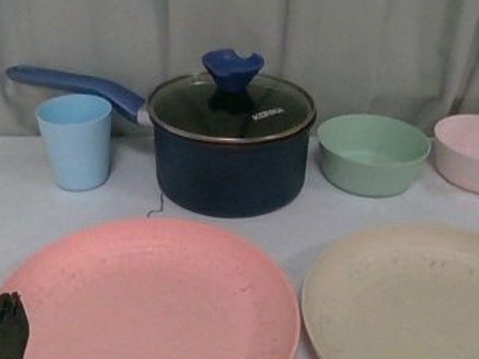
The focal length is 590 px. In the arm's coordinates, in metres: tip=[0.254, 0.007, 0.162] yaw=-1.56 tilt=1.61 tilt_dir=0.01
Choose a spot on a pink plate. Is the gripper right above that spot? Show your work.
Pink plate: pixel (152, 329)
Spot straight below the gripper: below the picture
Error right in the picture ≈ -0.037 m
Error up in the picture ≈ 0.259 m
Picture right, in the arm's axes = (cos(yaw), sin(yaw)) = (cos(-1.56), sin(-1.56)) = (0.011, -1.000)
Picture up, in the arm's axes = (-sin(yaw), cos(yaw)) = (1.000, 0.011)
Move = error right * picture right + error up * picture up = -0.037 * (0.011, -1.000) + 0.259 * (1.000, 0.011) = (0.259, 0.040) m
Target = tip + move = (0.254, 0.007) + (0.259, 0.040) = (0.513, 0.047) m
Distance to move = sqrt(0.259^2 + 0.040^2) = 0.262 m
Lined up (within 0.02 m)? 0.262 >= 0.02, so no
